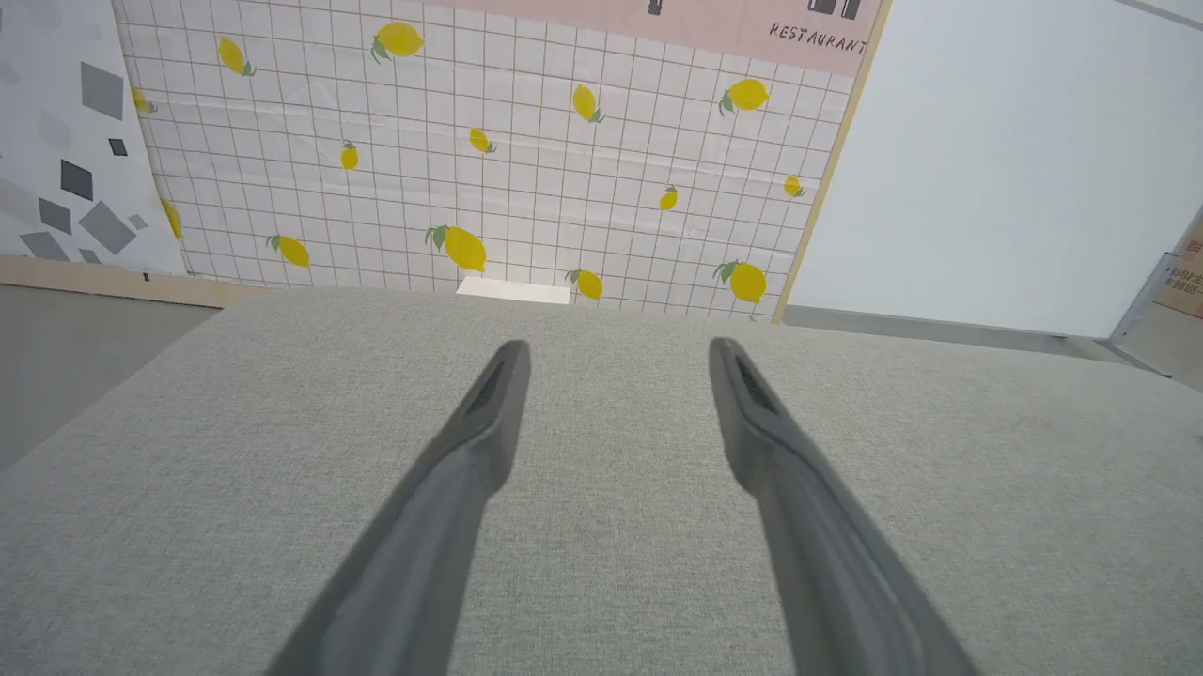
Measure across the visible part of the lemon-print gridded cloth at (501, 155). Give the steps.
Real size ≈ 115.2 cm
Endpoints: (144, 130), (820, 178)
Size in the image = √((820 - 144)² + (178 - 130)²) = 678 px
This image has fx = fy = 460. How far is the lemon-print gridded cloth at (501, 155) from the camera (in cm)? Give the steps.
Depth = focal length · real size / size in the image = 460 · 115.2 / 678 = 78.2 cm
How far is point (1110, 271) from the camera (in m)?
1.094
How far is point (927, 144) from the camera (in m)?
0.937
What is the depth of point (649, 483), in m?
0.249
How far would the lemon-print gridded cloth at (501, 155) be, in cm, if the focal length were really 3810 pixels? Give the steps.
Depth = focal length · real size / size in the image = 3810 · 115.2 / 678 = 647.4 cm
